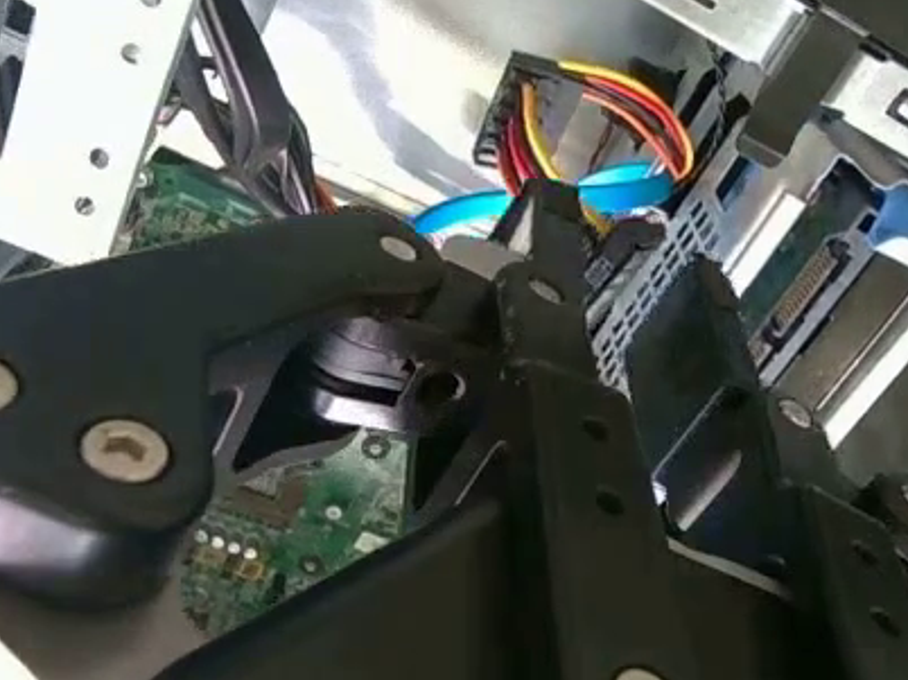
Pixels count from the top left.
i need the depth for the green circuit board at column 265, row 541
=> 39 cm
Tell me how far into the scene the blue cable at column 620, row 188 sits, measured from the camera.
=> 23 cm
